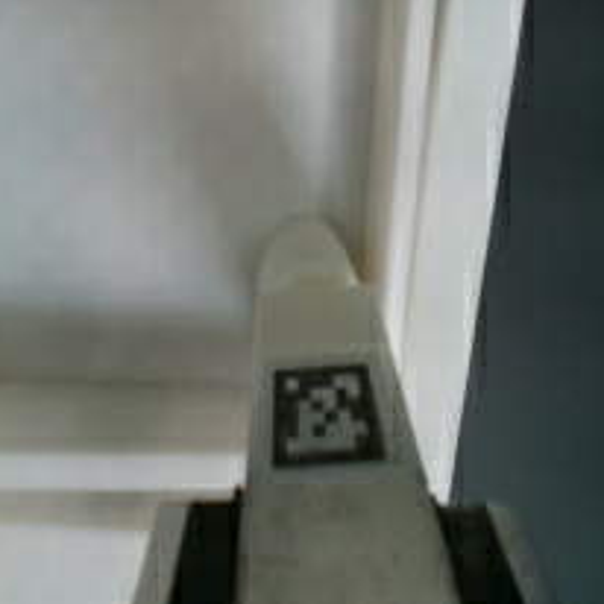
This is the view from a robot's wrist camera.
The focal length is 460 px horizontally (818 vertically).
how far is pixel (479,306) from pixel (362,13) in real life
Approximately 7.3 centimetres.
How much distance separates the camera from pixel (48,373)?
Approximately 14.6 centimetres.
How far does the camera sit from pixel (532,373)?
Approximately 17.3 centimetres.
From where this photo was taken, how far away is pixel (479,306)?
Approximately 16.5 centimetres.
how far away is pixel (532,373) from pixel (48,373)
Approximately 16.8 centimetres.
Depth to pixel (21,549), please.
Approximately 13.5 centimetres.
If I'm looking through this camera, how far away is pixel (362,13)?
Approximately 13.8 centimetres.
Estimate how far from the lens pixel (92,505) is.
Approximately 13.4 centimetres.
